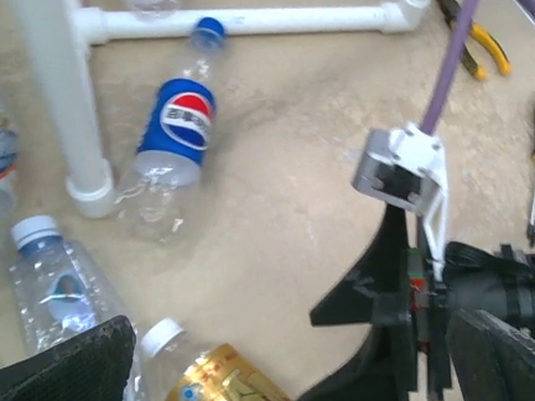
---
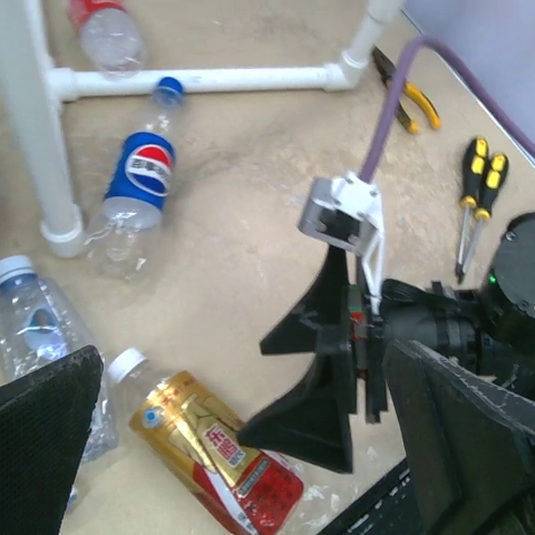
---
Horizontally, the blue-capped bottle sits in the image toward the left.
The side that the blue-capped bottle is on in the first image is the left.
